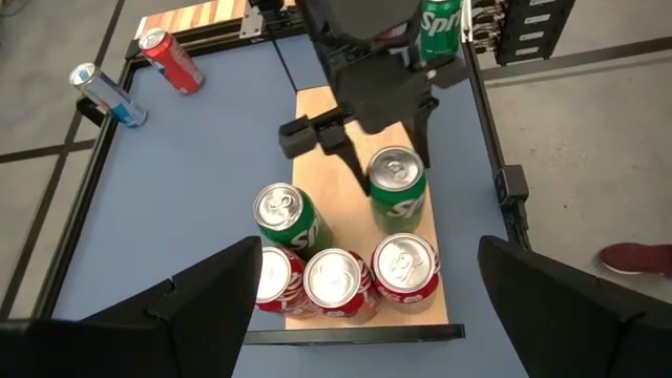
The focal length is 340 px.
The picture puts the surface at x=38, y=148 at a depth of 7.1 feet.
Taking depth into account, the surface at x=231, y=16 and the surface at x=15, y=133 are 8.0 feet apart.
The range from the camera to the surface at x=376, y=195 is 1.2 feet.
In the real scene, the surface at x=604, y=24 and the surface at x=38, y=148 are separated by 10.8 feet, point to point.
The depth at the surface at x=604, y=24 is 5.2 feet.
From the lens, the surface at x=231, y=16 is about 2.7 feet away.
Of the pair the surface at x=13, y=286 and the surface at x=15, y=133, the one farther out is the surface at x=15, y=133.
